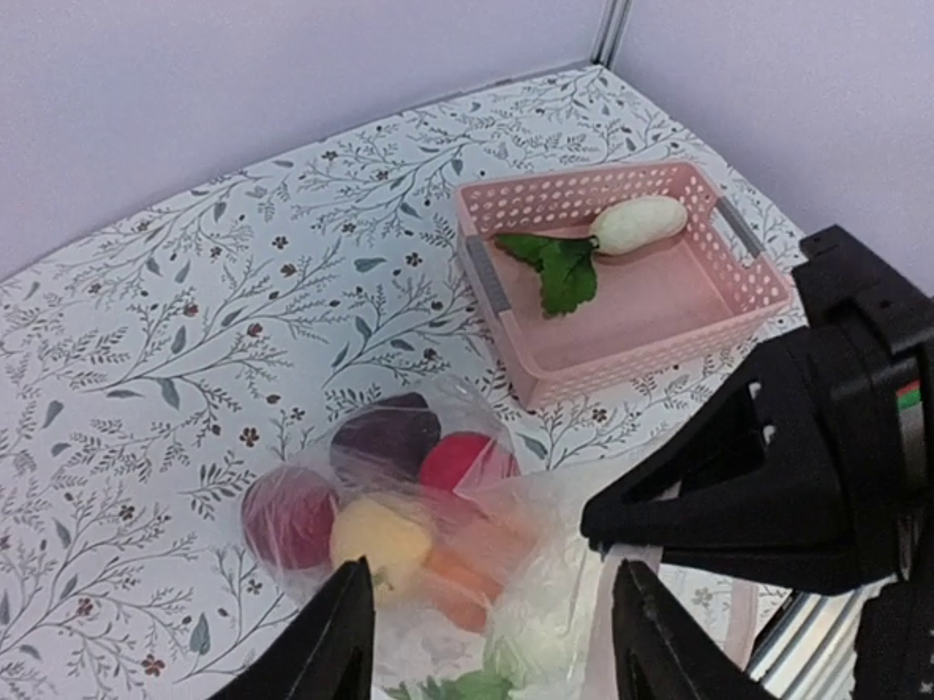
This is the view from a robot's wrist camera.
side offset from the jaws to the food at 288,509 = 15 cm to the left
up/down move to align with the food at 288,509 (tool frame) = 19 cm down
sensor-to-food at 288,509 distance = 35 cm
